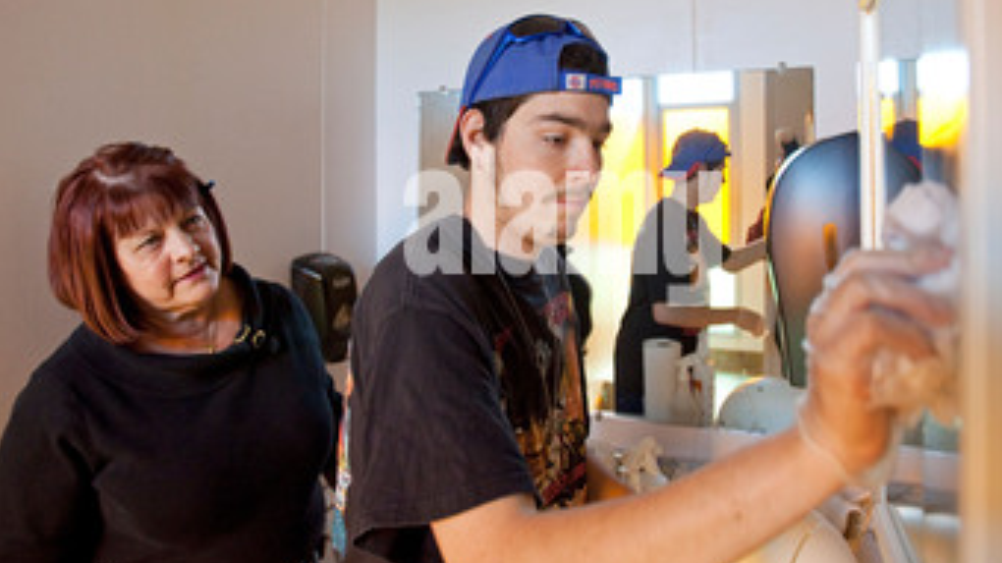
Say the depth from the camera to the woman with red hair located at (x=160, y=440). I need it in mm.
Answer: 1348 millimetres or so.
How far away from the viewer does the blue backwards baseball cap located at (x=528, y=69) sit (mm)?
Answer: 1052 millimetres or so.
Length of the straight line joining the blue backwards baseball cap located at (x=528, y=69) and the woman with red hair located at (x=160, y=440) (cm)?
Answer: Just about 89.9 centimetres.
